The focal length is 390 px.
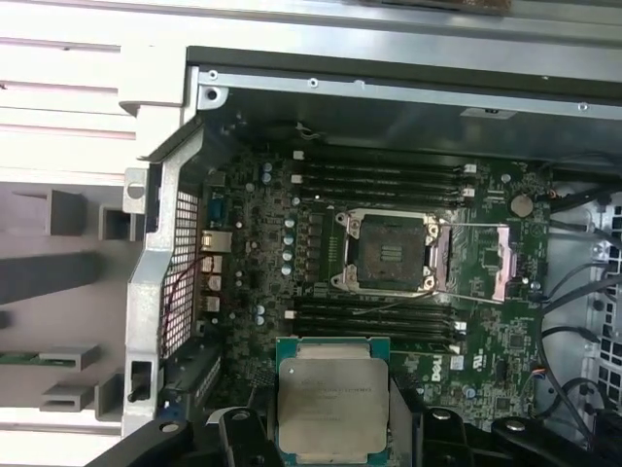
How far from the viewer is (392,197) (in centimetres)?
34.2

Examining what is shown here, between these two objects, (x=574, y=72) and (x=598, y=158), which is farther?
(x=574, y=72)

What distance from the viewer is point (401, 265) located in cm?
34.2

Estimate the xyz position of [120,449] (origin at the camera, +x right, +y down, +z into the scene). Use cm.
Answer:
(-4.5, 5.0, 9.0)

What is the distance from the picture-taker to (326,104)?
216 mm

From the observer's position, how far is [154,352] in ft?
0.629

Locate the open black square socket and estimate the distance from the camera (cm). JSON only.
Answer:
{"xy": [386, 256], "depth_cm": 34.3}

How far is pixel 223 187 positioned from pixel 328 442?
0.791 ft

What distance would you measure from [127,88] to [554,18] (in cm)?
39.5

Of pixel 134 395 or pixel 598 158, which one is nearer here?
pixel 134 395

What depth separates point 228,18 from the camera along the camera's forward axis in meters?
0.357

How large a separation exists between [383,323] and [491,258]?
0.114 metres

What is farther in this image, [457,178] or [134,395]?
[457,178]

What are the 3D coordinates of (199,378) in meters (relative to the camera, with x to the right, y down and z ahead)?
(-0.075, 0.096, 0.263)

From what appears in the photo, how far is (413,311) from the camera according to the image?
34.4 centimetres

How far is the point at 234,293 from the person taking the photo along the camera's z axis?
0.340 metres

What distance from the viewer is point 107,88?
0.356 meters

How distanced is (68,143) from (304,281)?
0.255 meters

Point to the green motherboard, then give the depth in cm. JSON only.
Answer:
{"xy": [478, 371], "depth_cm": 34.9}
